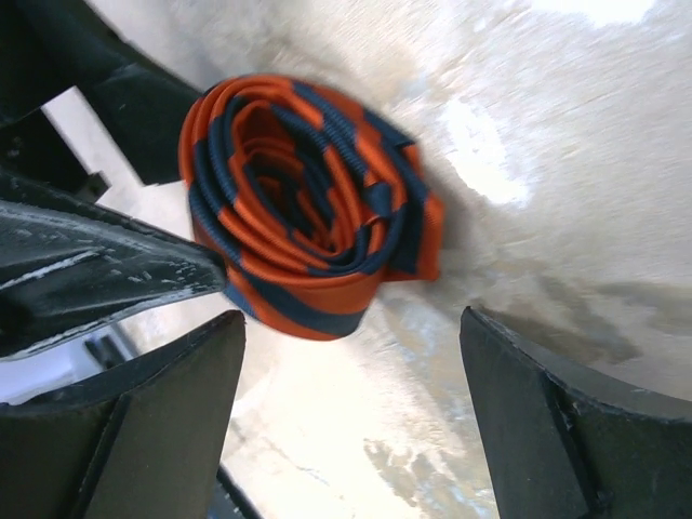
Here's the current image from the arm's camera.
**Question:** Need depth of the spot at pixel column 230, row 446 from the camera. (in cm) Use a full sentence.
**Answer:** The spot at pixel column 230, row 446 lies at roughly 34.7 cm from the camera.

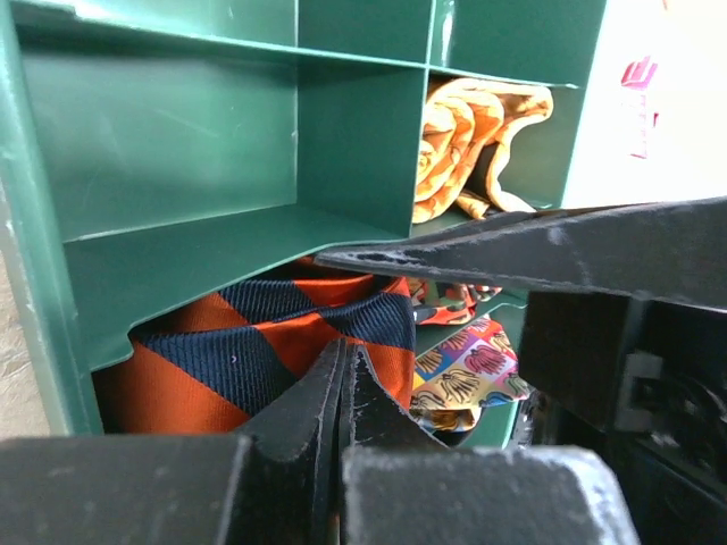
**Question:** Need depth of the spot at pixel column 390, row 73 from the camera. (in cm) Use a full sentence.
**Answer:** The spot at pixel column 390, row 73 lies at roughly 15.2 cm from the camera.

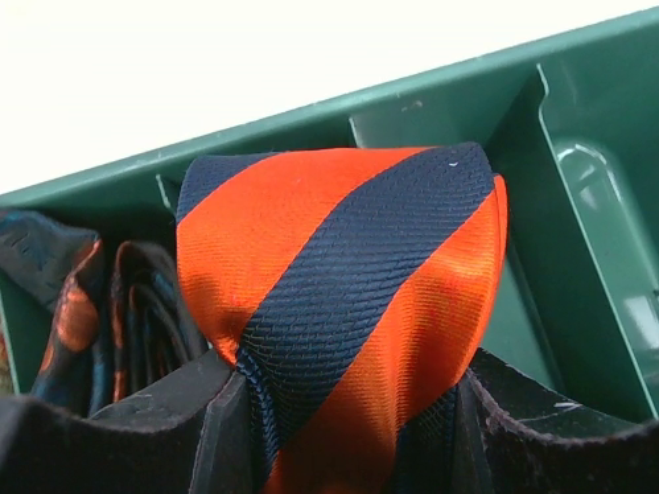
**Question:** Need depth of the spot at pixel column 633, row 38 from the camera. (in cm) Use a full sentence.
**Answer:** The spot at pixel column 633, row 38 lies at roughly 14.9 cm from the camera.

